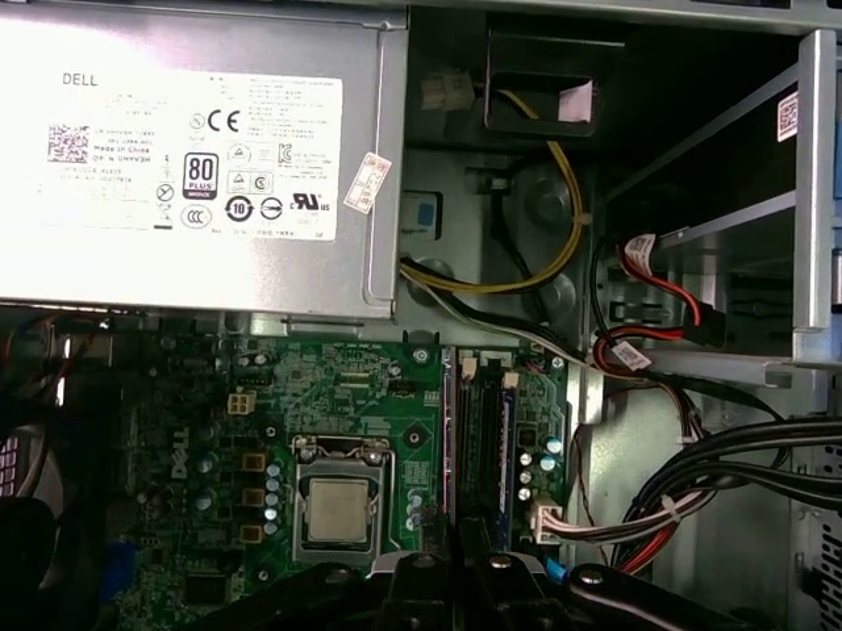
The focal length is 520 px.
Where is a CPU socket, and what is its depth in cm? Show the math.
Pixel: (340, 472)
Edges: (295, 500), (384, 500)
Size in pixels = 384 − 295 = 89 px
Real size ≈ 4.6 cm
Distance = focal length × real size / size in pixels = 520 × 4.6 / 89 = 26.9 cm
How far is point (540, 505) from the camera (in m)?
0.254
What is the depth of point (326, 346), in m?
0.275
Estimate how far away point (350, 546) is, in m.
0.268
